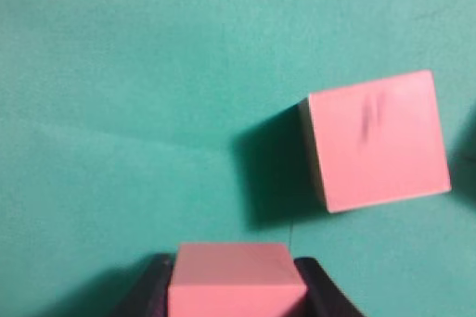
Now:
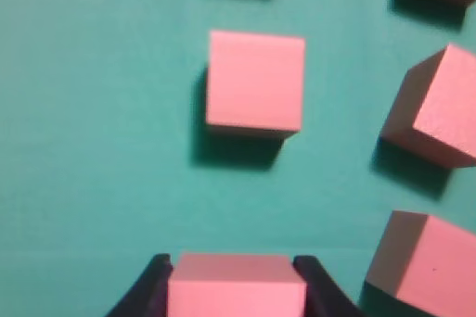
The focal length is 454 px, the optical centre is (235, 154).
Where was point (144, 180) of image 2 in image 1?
out of view
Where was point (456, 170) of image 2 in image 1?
out of view
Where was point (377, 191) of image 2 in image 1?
out of view
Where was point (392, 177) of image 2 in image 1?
out of view
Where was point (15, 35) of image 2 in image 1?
out of view
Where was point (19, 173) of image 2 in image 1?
out of view
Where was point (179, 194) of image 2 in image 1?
out of view
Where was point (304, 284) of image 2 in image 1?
on the gripper
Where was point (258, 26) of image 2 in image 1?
out of view
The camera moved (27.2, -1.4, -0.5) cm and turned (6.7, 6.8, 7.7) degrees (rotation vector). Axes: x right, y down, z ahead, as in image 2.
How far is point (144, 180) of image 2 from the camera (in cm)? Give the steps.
Match in image 1: out of view, so can't triangulate
Depth by eye ≈ 17.2 cm
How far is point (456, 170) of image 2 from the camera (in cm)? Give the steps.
Match in image 1: out of view, so can't triangulate
Depth by eye ≈ 17.9 cm
